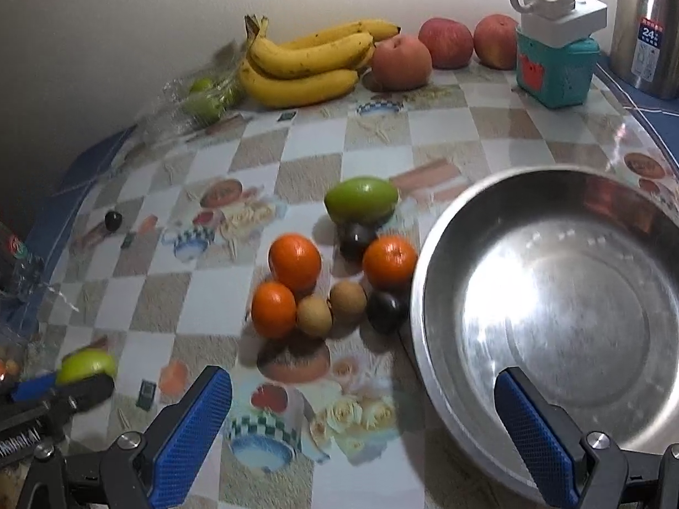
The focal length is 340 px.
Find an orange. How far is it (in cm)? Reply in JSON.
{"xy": [296, 261], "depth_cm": 22.2}
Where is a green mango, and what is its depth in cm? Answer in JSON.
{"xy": [363, 199], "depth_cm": 24.4}
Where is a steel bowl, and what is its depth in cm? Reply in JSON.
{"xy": [560, 273], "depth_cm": 21.2}
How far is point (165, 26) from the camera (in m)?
0.391
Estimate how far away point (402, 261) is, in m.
0.210
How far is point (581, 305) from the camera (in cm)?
19.7
